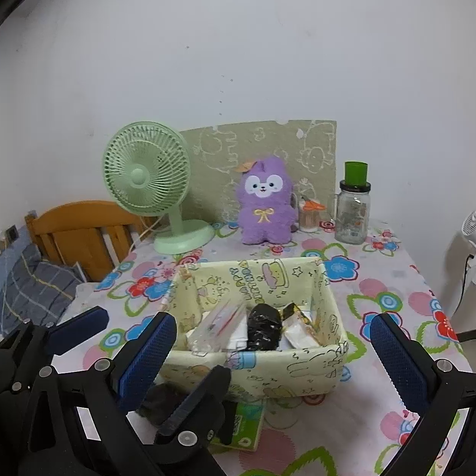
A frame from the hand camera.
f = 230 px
To make space for a caption beside the green fan, away from the purple plush, should the image be padded on the right or left edge? Answer in JSON.
Answer: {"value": "left"}
One person says the green fan is left of the purple plush in the camera view; another says right. Which word did the mistaken person use: left or right? Answer in JSON.
Answer: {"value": "right"}
